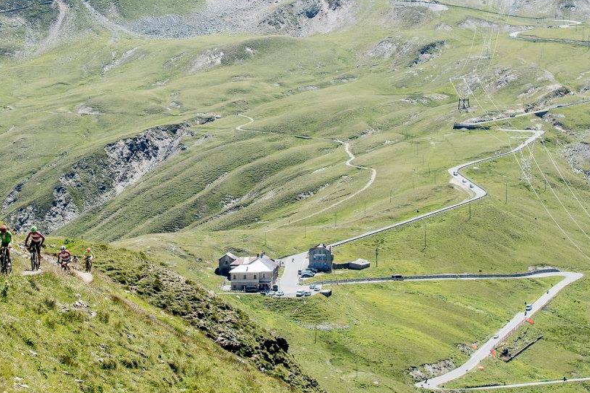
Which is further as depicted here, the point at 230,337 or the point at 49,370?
the point at 230,337

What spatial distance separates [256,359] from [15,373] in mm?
34205

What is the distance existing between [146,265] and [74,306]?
85.6 feet

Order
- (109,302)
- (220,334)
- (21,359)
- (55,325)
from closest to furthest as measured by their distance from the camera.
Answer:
1. (21,359)
2. (55,325)
3. (109,302)
4. (220,334)

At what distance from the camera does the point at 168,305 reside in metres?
59.0

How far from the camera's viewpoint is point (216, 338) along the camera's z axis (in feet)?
190

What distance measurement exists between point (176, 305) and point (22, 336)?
2853 cm

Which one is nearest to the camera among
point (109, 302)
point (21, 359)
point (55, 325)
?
point (21, 359)

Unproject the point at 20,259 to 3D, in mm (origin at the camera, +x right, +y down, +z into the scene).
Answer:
(-17539, 4053, 43423)

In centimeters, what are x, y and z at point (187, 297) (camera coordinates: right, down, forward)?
(-960, 899, 6214)

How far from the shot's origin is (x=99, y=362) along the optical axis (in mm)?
34759

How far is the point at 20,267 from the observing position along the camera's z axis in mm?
41237

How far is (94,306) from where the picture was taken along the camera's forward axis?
136 feet

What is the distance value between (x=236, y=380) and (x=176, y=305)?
14.5m

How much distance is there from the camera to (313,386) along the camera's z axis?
6790 centimetres

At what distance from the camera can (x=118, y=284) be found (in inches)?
2271

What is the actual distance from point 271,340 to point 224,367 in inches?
674

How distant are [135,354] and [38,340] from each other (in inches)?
293

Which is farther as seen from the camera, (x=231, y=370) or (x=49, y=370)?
(x=231, y=370)

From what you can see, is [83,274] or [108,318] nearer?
[108,318]

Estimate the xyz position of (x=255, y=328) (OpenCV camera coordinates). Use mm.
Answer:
(-3785, 12203, 65826)

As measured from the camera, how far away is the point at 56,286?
39.9m

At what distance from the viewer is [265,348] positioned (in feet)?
206
